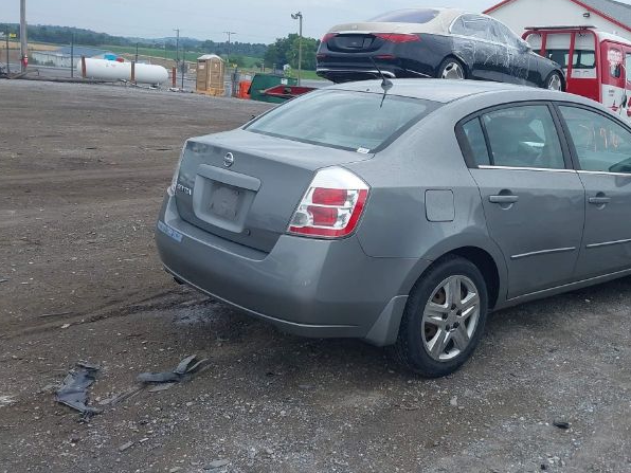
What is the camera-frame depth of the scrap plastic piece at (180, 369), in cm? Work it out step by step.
Edge pixels: (142, 384), (206, 360)
Physical size parallel to the image plane ≈ 37.3 cm
Size in pixels = √((206 − 142)² + (384 − 360)²) = 68 px
Focal length ≈ 740 px
Depth = focal length × physical size ÷ size in pixels = 740 × 37.3 ÷ 68 = 405.9 cm
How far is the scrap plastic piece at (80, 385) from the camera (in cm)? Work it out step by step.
Edge pixels: (83, 362), (83, 415)
Physical size parallel to the image plane ≈ 27.3 cm
Size in pixels = 415 − 362 = 53 px
Depth = focal length × physical size ÷ size in pixels = 740 × 27.3 ÷ 53 = 381.2 cm
